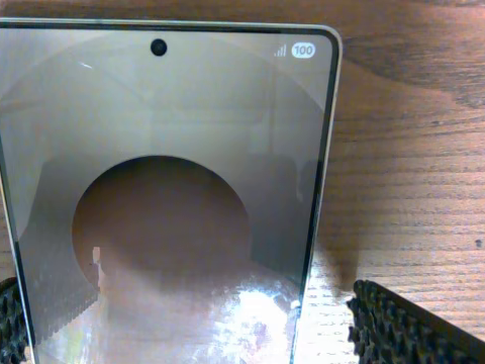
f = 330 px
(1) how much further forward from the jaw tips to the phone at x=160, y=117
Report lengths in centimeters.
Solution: 0.6 cm
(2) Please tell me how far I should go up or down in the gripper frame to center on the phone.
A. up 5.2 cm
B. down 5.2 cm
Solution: A
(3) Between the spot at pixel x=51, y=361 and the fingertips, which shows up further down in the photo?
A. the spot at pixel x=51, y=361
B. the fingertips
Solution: A
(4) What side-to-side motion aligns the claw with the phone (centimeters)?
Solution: left 0.8 cm
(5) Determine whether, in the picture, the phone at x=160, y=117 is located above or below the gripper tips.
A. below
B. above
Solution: B
